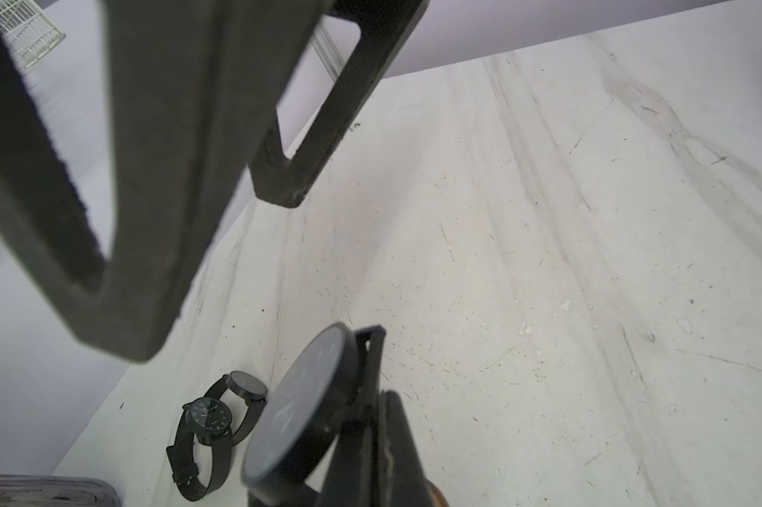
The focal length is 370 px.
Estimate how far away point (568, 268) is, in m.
0.313
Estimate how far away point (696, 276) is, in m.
0.266
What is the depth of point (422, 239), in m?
0.412
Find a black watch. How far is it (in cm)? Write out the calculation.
Pixel: (205, 422)
Edge pixels: (181, 417), (234, 445)
Size in the image = sqrt((234 - 181)^2 + (445 - 417)^2) = 60 px
Actual size: about 5.3 cm
Depth = focal length * actual size / size in the image = 370 * 5.3 / 60 = 32.7 cm
